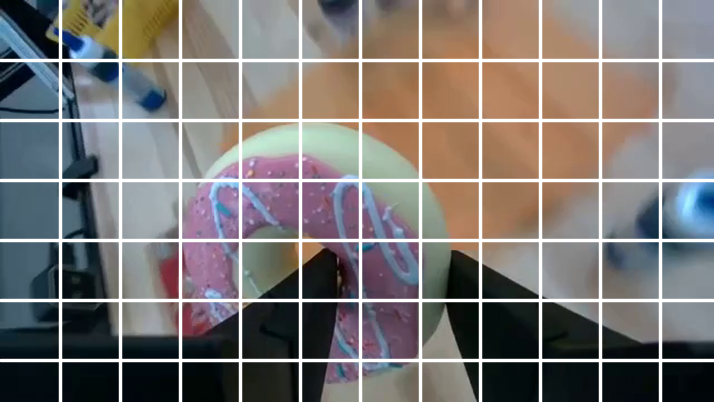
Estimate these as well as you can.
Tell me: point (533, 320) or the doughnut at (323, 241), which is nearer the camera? Point (533, 320)
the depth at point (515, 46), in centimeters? 31.7 centimeters
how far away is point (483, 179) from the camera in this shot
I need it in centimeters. 28.6 centimeters
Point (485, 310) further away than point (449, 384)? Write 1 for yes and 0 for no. 0
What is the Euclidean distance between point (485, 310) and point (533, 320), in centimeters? 1.4 centimeters
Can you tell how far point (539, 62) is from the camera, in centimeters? 30.5 centimeters
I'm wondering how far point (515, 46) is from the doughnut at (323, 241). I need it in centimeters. 30.5 centimeters
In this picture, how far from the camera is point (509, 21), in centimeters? 32.7 centimeters
